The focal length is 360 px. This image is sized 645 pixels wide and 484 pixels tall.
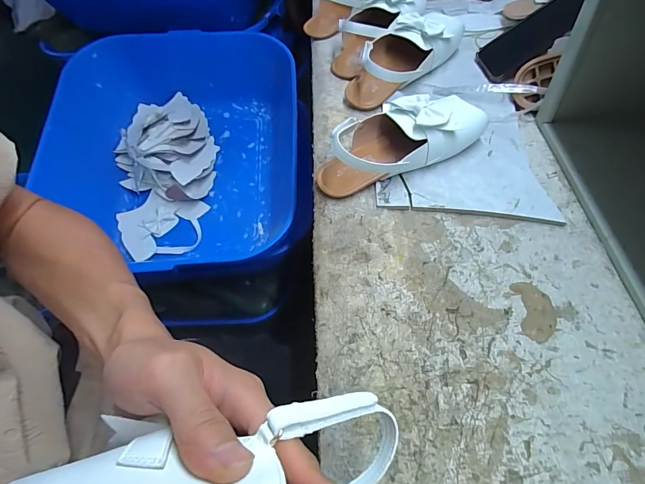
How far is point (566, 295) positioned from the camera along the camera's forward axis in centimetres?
32.8

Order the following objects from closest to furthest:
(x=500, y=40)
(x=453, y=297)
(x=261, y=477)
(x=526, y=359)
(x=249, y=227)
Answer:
(x=261, y=477)
(x=526, y=359)
(x=453, y=297)
(x=500, y=40)
(x=249, y=227)

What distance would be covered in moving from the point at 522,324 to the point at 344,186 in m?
0.234

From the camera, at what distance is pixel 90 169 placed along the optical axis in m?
0.910

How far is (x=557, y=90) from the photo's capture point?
0.413 meters

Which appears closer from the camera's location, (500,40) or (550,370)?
(550,370)

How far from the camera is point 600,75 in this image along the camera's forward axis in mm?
389

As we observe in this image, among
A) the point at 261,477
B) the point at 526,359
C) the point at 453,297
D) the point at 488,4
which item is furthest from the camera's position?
the point at 488,4

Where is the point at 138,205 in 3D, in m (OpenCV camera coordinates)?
(-0.428, -0.085, 0.912)

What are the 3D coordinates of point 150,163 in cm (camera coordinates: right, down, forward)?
(-37.2, -17.2, 84.6)

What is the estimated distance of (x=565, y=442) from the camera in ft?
0.878

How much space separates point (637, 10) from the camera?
13.14 inches

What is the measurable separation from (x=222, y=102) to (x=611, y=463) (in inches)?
40.51

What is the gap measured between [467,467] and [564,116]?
0.413 m

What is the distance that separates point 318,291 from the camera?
37.1 cm

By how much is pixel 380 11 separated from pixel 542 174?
1.121ft

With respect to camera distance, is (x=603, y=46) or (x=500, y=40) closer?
(x=603, y=46)

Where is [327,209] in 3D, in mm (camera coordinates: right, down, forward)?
(8, -38, 421)

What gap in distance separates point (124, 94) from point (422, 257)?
36.03 inches

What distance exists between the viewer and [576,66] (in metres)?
0.389

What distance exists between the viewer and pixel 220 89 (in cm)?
96.4

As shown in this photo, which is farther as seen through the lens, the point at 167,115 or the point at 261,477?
the point at 167,115

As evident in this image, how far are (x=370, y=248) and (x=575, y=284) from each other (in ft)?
0.683
